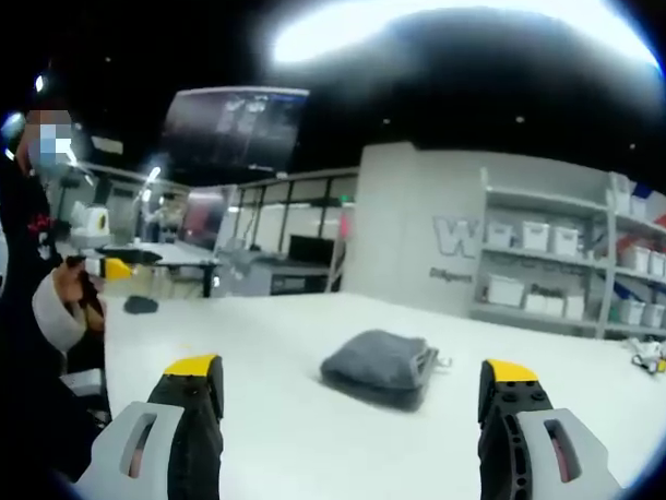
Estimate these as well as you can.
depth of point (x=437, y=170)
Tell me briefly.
Close to 2.8 metres.
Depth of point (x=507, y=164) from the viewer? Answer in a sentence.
I'd estimate 2.2 metres.
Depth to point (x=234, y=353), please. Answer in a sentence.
It's 0.4 metres away.
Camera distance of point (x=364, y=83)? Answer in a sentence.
It's 2.1 metres away.
